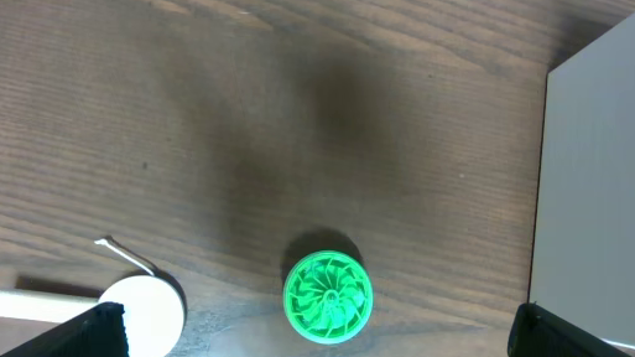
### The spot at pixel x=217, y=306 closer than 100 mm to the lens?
No.

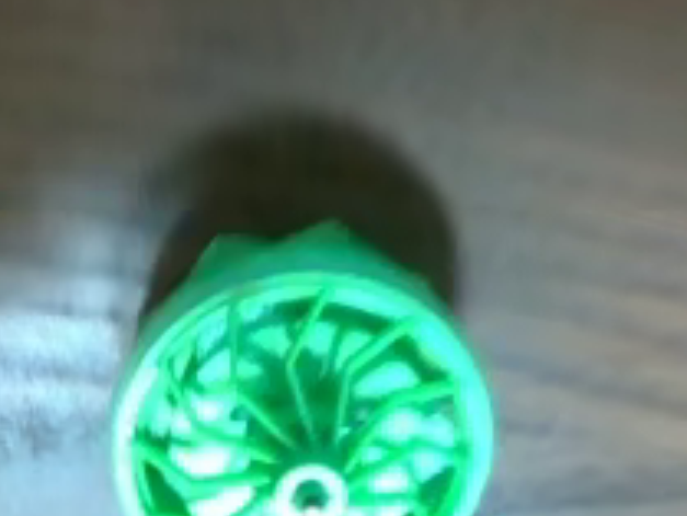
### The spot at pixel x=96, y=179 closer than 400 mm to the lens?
Yes.

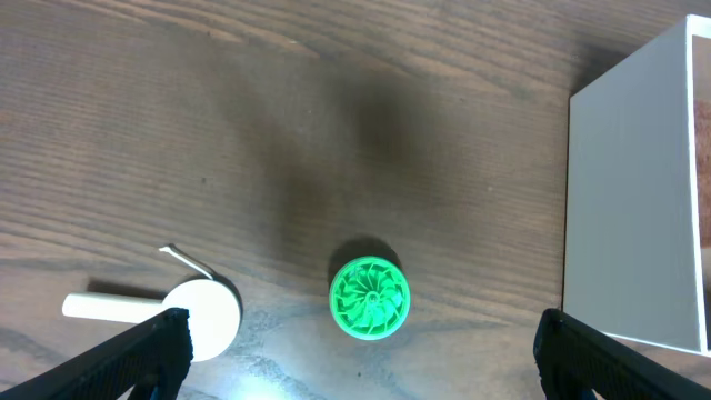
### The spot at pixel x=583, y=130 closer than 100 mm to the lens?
No.

